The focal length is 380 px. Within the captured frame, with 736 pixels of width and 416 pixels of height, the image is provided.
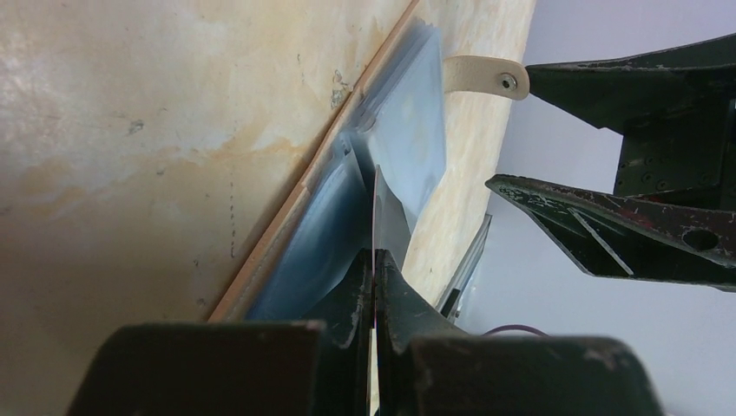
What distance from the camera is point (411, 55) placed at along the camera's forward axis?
0.141m

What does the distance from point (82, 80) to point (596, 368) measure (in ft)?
0.254

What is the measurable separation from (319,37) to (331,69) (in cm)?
1.1

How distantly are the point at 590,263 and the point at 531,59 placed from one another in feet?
1.468

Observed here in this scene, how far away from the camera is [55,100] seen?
5.6cm

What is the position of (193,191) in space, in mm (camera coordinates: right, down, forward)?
(-40, -4, 83)

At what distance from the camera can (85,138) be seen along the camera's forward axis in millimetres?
61

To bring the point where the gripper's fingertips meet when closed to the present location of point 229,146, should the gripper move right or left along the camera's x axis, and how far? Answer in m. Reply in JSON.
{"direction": "left", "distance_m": 0.034}

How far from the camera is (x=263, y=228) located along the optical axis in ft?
0.354

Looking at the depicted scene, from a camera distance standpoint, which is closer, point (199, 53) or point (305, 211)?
point (199, 53)

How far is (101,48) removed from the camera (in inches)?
2.33

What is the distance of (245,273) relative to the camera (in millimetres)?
100

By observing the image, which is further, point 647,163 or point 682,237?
point 647,163

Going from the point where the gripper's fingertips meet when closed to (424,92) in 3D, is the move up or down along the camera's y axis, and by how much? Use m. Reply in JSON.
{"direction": "up", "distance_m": 0.067}

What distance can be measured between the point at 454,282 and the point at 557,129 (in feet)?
0.943

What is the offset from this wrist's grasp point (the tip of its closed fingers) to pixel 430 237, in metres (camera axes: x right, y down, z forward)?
(0.045, 0.005, 0.153)

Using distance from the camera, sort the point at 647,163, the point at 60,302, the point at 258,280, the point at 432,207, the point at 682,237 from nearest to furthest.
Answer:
the point at 60,302 < the point at 258,280 < the point at 682,237 < the point at 647,163 < the point at 432,207

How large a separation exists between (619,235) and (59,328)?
19.5cm

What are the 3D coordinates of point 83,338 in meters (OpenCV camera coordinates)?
(-0.055, 0.025, 0.070)

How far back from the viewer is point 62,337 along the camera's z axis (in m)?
0.066

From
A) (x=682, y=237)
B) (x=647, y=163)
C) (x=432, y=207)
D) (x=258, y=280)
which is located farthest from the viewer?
(x=432, y=207)

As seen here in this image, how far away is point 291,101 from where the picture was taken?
4.09 inches

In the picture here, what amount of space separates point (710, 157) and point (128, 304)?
223mm

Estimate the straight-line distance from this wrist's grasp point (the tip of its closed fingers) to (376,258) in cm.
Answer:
1.8

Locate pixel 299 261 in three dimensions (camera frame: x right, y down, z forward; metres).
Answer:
(-0.022, 0.016, 0.112)

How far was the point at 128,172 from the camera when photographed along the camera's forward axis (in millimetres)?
69

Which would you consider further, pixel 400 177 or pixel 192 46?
pixel 400 177
